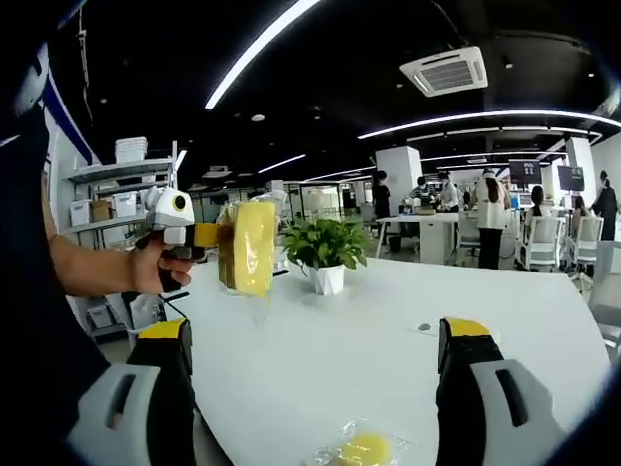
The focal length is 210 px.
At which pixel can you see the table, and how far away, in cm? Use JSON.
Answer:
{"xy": [393, 343], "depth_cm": 49.5}

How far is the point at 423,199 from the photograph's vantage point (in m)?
3.971

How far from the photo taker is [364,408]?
11.67 inches

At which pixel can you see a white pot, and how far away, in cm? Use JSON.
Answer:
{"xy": [330, 281], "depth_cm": 85.1}

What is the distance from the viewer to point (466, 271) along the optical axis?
86.3cm

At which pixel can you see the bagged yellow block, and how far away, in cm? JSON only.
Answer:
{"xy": [248, 247], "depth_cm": 18.4}

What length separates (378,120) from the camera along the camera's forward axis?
3522 mm

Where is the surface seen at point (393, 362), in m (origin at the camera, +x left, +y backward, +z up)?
(-0.202, -0.418, -0.319)

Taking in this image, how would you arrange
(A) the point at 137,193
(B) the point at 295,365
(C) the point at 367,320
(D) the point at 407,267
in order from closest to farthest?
1. (B) the point at 295,365
2. (C) the point at 367,320
3. (D) the point at 407,267
4. (A) the point at 137,193

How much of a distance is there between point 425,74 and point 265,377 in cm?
266.6

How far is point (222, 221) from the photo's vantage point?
22.2 cm

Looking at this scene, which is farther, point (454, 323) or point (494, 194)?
point (494, 194)

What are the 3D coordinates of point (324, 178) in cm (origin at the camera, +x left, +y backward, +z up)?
(-39.5, -586.4, 155.2)

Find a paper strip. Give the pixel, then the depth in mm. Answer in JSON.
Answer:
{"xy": [426, 327], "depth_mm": 529}

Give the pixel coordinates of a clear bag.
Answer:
[361, 452]

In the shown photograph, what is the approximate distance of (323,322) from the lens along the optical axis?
661 millimetres

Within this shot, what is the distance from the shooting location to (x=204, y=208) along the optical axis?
5.234 meters

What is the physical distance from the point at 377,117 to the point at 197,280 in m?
3.881

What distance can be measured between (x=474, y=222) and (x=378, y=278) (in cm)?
257.0

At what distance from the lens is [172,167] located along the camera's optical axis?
1.809 meters

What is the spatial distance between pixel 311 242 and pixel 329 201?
471.9 cm

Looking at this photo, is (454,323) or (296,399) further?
(296,399)
